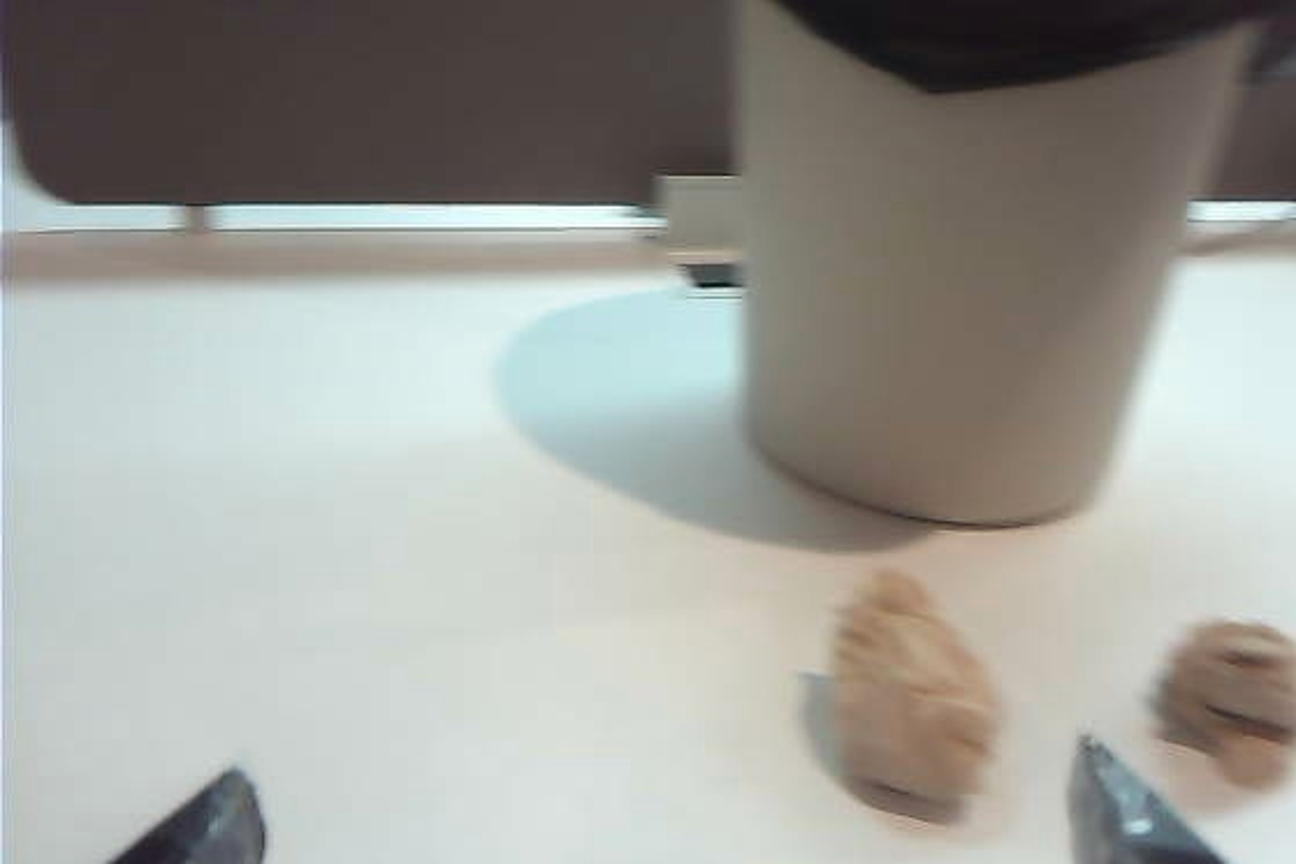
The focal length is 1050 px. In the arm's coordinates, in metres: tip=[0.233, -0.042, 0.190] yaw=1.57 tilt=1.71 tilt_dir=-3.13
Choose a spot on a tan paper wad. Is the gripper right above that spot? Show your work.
Tan paper wad: at (912, 696)
Where the gripper would land: below the image
Gap right in the image ≈ 0.065 m
Gap up in the image ≈ 0.188 m
Image right, in the arm's axes = (cos(yaw), sin(yaw)) = (cos(1.57), sin(1.57)) = (0.001, 1.000)
Image up, in the arm's axes = (-sin(yaw), cos(yaw)) = (-1.000, 0.001)
Move = gap right · image right + gap up · image up = 0.065 · (0.001, 1.000) + 0.188 · (-1.000, 0.001) = (-0.188, 0.065) m
New position = tip + move = (0.233, -0.042) + (-0.188, 0.065) = (0.045, 0.023) m
Length of the move = √((-0.188)² + 0.065²) = 0.199 m
Lined up (within 0.02 m)? 0.199 ≥ 0.02, so no
